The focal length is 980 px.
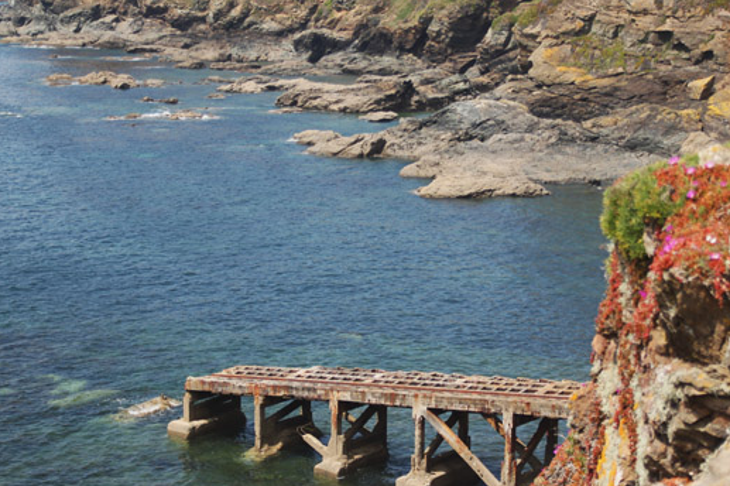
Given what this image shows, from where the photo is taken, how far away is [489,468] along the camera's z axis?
38.8m

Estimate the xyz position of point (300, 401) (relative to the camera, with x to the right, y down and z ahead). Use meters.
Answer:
(-2.80, 6.86, 42.77)

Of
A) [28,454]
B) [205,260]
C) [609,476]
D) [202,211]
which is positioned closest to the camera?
[609,476]

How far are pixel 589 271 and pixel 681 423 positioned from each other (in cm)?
4542

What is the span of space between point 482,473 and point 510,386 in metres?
3.46

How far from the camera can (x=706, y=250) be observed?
1586cm

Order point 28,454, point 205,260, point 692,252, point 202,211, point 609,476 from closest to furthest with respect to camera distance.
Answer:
1. point 692,252
2. point 609,476
3. point 28,454
4. point 205,260
5. point 202,211

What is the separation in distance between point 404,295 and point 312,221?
696 inches

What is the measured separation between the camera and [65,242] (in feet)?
219

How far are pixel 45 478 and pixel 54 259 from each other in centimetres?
2766

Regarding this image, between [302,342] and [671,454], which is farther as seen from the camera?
[302,342]

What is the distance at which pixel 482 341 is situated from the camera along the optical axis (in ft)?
164

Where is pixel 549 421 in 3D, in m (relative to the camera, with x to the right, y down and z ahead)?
(6.96, 6.72, 36.95)

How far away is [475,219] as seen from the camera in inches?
2909

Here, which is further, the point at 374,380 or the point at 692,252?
the point at 374,380

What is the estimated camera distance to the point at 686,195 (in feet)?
57.3

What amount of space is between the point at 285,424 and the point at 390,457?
4.78 metres

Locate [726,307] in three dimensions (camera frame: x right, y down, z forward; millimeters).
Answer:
(5913, 1052, 15927)

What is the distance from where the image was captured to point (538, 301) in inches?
2202

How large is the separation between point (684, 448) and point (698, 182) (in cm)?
470

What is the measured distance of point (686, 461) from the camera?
55.6 ft

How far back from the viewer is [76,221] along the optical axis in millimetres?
71915

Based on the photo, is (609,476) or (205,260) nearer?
(609,476)
